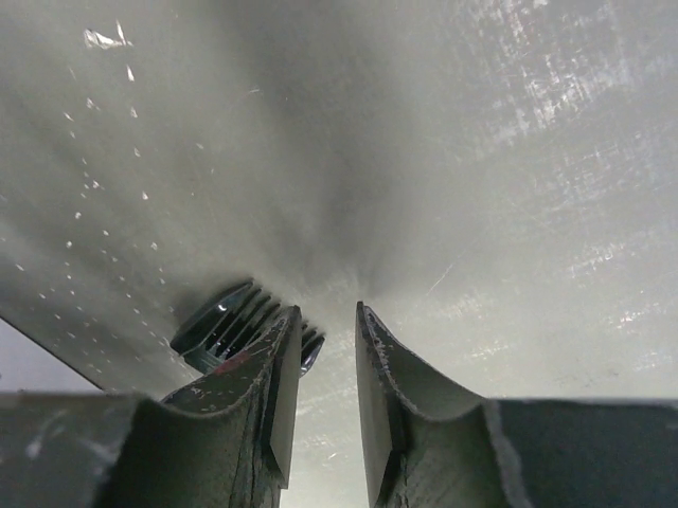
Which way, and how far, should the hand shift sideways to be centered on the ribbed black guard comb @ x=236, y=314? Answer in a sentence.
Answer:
I'd say 0.036 meters left.
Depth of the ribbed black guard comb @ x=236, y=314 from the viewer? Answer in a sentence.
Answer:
It's roughly 0.163 meters from the lens.
